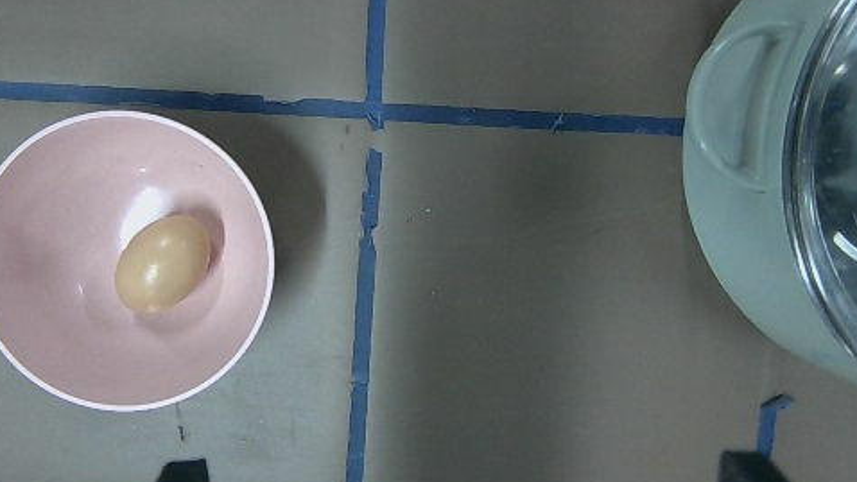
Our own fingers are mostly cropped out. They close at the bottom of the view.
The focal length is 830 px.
The forward offset of the egg from the gripper's fingertips along the gripper's axis is 277 mm.
The pink bowl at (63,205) sits 354 mm from the gripper's fingertips.
For the fingers to line up with the egg, the hand should shift 134 mm to the left.
